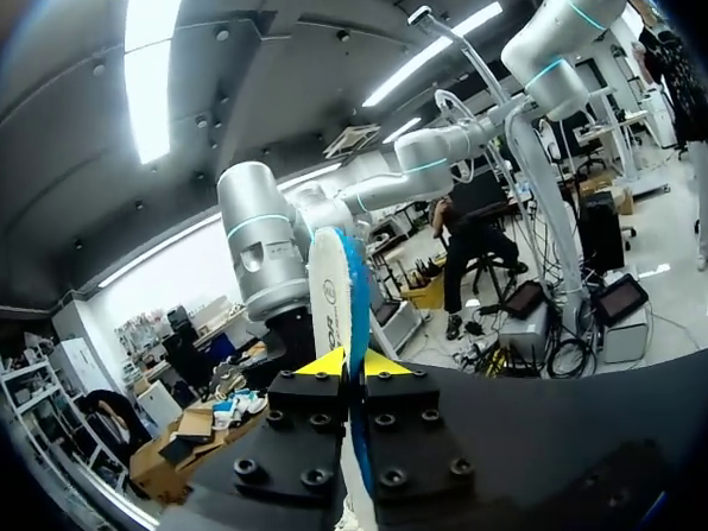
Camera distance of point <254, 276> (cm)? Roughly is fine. 29 cm
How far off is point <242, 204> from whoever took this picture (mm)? 312 mm
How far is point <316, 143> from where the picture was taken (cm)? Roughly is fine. 524 cm
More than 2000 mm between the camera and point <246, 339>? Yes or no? Yes
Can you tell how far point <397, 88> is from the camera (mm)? 3956 mm
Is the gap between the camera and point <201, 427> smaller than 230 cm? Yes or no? Yes
